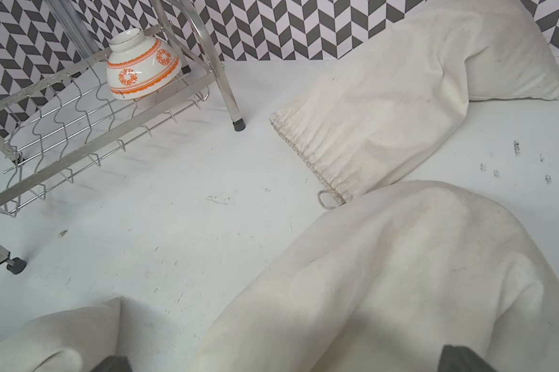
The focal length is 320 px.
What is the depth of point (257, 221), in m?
0.321
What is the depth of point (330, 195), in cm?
32.1
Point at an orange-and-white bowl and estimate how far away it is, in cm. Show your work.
Location: (144, 63)
Endpoints: (107, 74), (171, 48)
Apparent span = sqrt((171 - 107)**2 + (74 - 48)**2) = 69 px
Physical span ~ 10.2 cm
Depth = focal length * physical span / apparent span = 320 * 10.2 / 69 = 47.3 cm
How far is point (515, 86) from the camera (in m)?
0.334
